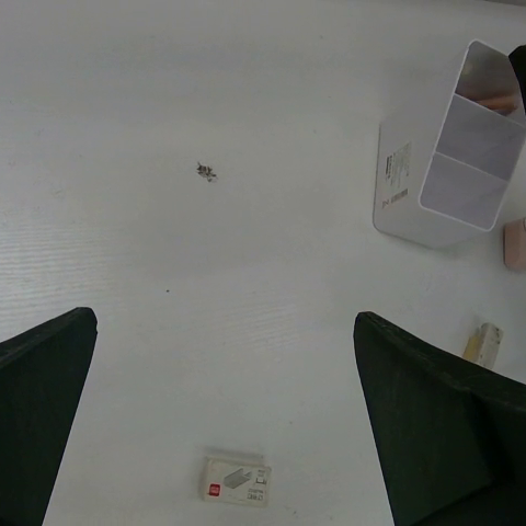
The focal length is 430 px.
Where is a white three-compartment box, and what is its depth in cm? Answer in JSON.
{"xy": [450, 196], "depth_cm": 44.9}
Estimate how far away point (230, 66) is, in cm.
45.2
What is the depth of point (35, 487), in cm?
10.8
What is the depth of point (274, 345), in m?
0.39
